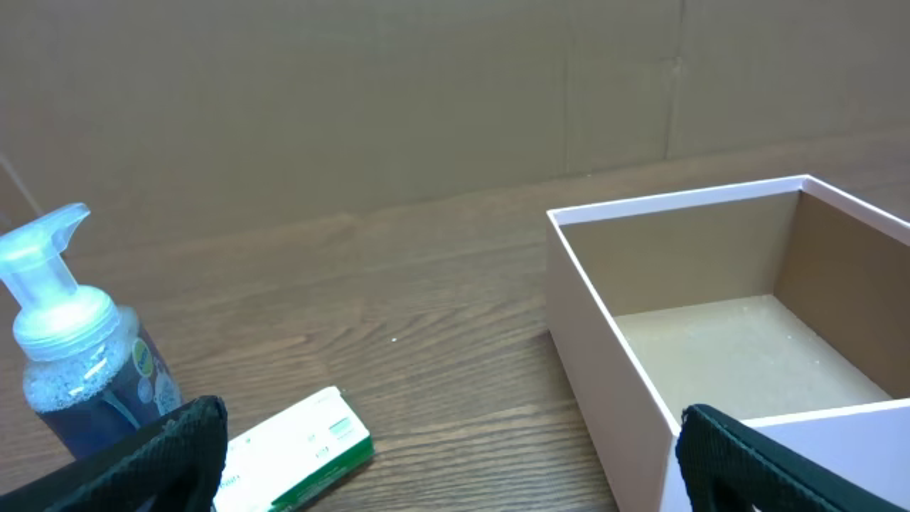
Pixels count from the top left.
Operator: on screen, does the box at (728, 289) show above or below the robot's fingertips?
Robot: above
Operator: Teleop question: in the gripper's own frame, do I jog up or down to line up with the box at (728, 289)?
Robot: down
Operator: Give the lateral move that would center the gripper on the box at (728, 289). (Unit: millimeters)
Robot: right 221
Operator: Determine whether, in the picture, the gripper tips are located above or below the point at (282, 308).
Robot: below
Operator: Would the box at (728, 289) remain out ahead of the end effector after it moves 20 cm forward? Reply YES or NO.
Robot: YES
